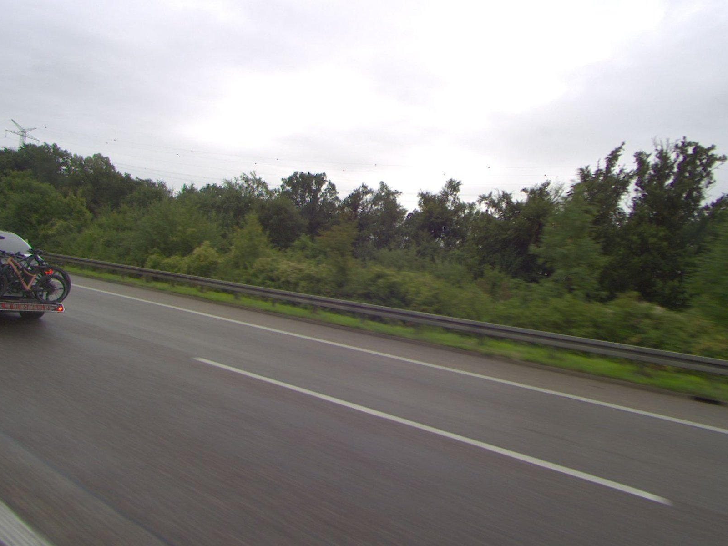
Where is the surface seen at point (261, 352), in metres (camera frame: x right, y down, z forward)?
(-1.87, 1.41, 8.21)

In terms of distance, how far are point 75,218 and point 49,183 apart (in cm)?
413

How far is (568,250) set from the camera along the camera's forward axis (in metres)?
16.5

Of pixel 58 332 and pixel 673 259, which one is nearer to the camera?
pixel 58 332

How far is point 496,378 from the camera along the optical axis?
8557mm

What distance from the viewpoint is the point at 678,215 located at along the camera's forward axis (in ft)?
149

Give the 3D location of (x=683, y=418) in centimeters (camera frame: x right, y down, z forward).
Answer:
(512, 225, 705)

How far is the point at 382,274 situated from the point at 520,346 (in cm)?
752

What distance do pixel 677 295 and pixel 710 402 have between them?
3849 centimetres

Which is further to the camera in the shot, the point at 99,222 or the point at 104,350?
the point at 99,222

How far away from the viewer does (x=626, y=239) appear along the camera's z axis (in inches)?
1751

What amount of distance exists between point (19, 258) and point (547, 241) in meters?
18.0

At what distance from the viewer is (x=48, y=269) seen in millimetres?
6589

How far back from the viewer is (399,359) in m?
9.36

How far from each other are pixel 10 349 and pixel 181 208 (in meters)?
26.5

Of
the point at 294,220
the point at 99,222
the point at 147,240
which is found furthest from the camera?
the point at 294,220

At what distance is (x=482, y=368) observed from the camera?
938cm

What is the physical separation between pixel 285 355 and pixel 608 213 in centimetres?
5095

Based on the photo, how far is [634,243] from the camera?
42.7 meters

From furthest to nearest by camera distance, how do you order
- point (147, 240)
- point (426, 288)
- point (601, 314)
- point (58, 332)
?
1. point (147, 240)
2. point (426, 288)
3. point (601, 314)
4. point (58, 332)

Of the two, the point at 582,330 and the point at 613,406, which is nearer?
the point at 613,406

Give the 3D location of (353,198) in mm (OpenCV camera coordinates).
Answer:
(-1623, -11821, 74108)

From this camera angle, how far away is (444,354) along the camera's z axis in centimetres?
1080
